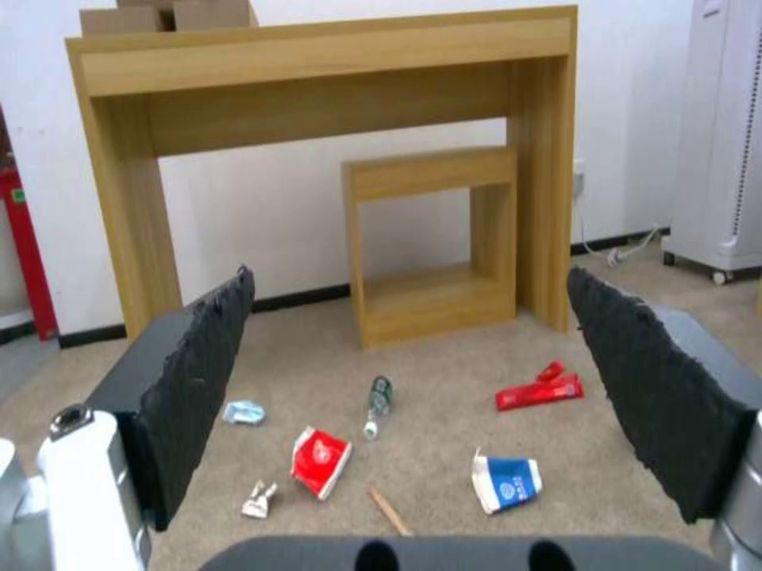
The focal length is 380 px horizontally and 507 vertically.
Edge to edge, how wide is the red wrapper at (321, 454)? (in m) I'd say 0.106 m.
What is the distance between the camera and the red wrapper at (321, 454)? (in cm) The camera is 83.7 cm from the red wrapper at (321, 454).
